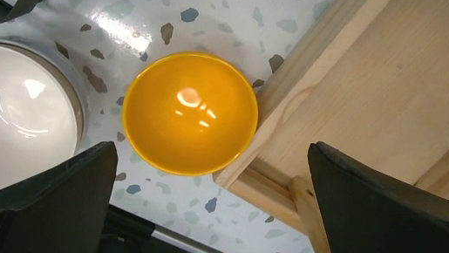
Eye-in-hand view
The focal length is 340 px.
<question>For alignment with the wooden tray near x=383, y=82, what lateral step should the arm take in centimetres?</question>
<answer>Around 16.9 centimetres to the right.</answer>
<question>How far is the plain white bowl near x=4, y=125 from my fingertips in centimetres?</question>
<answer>About 23.4 centimetres straight-line.</answer>
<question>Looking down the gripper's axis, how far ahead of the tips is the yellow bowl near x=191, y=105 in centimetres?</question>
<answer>About 11.9 centimetres.</answer>
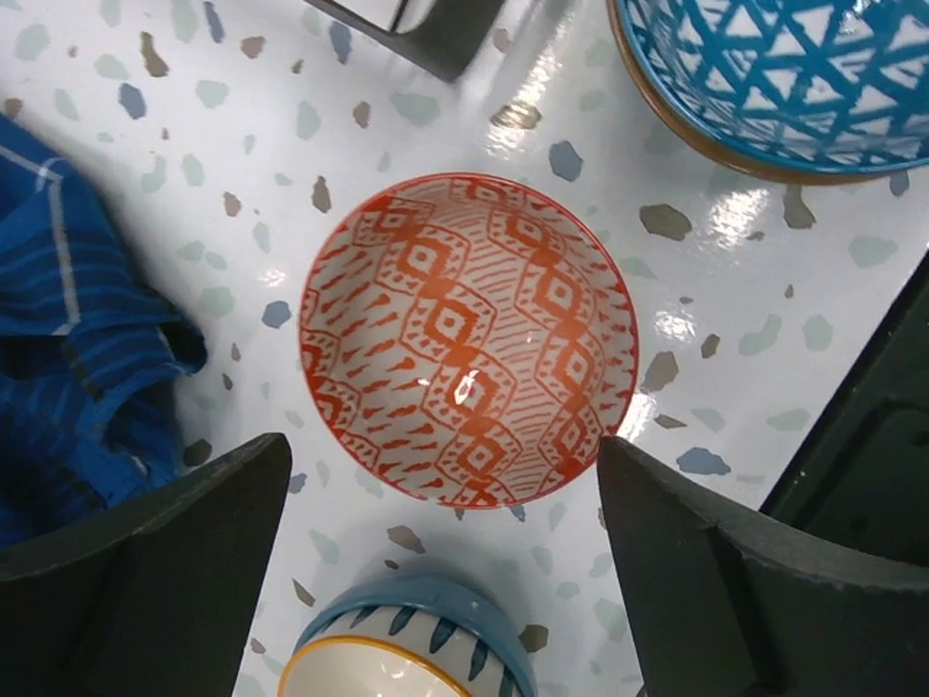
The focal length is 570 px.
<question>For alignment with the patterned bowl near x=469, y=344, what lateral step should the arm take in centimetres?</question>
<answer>Around 0.7 centimetres to the right.</answer>
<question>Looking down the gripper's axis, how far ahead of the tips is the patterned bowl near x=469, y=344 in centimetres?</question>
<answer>About 8.0 centimetres.</answer>
